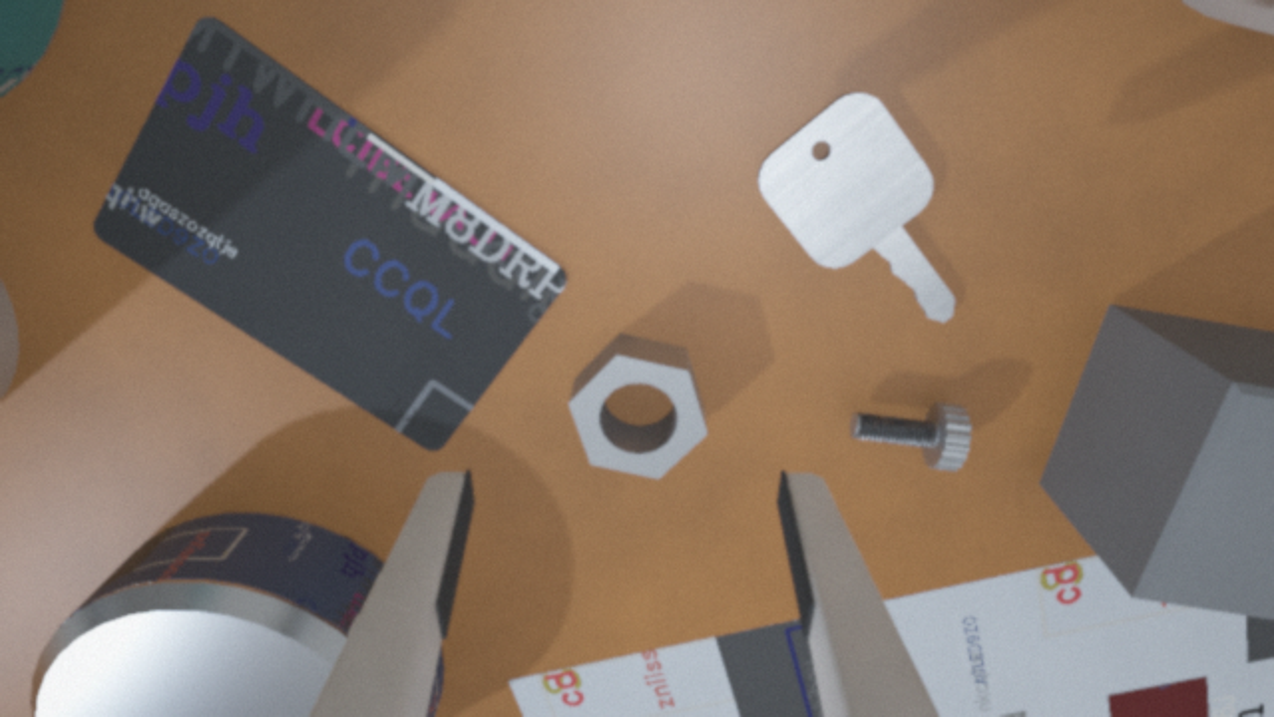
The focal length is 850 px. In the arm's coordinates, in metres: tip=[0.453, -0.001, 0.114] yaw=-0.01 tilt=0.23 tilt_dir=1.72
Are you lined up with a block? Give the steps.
Block: at (1173, 461)
Where the gripper would land: (634, 373)
Error right in the picture: about 0.096 m
Error up in the picture: about -0.004 m
Picture right, in the arm's axes = (cos(yaw), sin(yaw)) = (cos(-0.01), sin(-0.01)) = (1.000, -0.010)
Picture up, in the arm's axes = (-sin(yaw), cos(yaw)) = (0.010, 1.000)
Move = error right * picture right + error up * picture up = 0.096 * (1.000, -0.010) + (-0.004) * (0.010, 1.000) = (0.096, -0.005) m
Goal = tip + move = (0.453, -0.001) + (0.096, -0.005) = (0.549, -0.006) m
Distance to move = sqrt(0.096^2 + (-0.005)^2) = 0.096 m
Lined up (within 0.02 m)? 0.096 >= 0.02, so no
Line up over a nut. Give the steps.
Nut: at (641, 439)
Where the gripper would land: (634, 373)
Error right in the picture: about 0.001 m
Error up in the picture: about -0.018 m
Picture right, in the arm's axes = (cos(yaw), sin(yaw)) = (cos(-0.01), sin(-0.01)) = (1.000, -0.010)
Picture up, in the arm's axes = (-sin(yaw), cos(yaw)) = (0.010, 1.000)
Move = error right * picture right + error up * picture up = 0.001 * (1.000, -0.010) + (-0.018) * (0.010, 1.000) = (0.001, -0.018) m
Goal = tip + move = (0.453, -0.001) + (0.001, -0.018) = (0.454, -0.019) m
Distance to move = sqrt(0.001^2 + (-0.018)^2) = 0.018 m
Lined up to begin with (within 0.02 m)? 0.018 < 0.02, so yes
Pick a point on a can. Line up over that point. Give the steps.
Can: at (213, 624)
Where the gripper would land: (634, 373)
Error right in the picture: about -0.085 m
Error up in the picture: about -0.048 m
Picture right, in the arm's axes = (cos(yaw), sin(yaw)) = (cos(-0.01), sin(-0.01)) = (1.000, -0.010)
Picture up, in the arm's axes = (-sin(yaw), cos(yaw)) = (0.010, 1.000)
Move = error right * picture right + error up * picture up = -0.085 * (1.000, -0.010) + (-0.048) * (0.010, 1.000) = (-0.085, -0.047) m
Goal = tip + move = (0.453, -0.001) + (-0.085, -0.047) = (0.368, -0.048) m
Distance to move = sqrt((-0.085)^2 + (-0.047)^2) = 0.097 m
Lined up to begin with (within 0.02 m)? 0.097 >= 0.02, so no
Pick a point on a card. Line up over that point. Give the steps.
Card: at (323, 239)
Where the gripper would land: (634, 373)
Error right in the picture: about -0.065 m
Error up in the picture: about 0.023 m
Picture right, in the arm's axes = (cos(yaw), sin(yaw)) = (cos(-0.01), sin(-0.01)) = (1.000, -0.010)
Picture up, in the arm's axes = (-sin(yaw), cos(yaw)) = (0.010, 1.000)
Move = error right * picture right + error up * picture up = -0.065 * (1.000, -0.010) + 0.023 * (0.010, 1.000) = (-0.065, 0.024) m
Goal = tip + move = (0.453, -0.001) + (-0.065, 0.024) = (0.388, 0.023) m
Distance to move = sqrt((-0.065)^2 + 0.024^2) = 0.069 m
Lined up to begin with (within 0.02 m)? 0.069 >= 0.02, so no
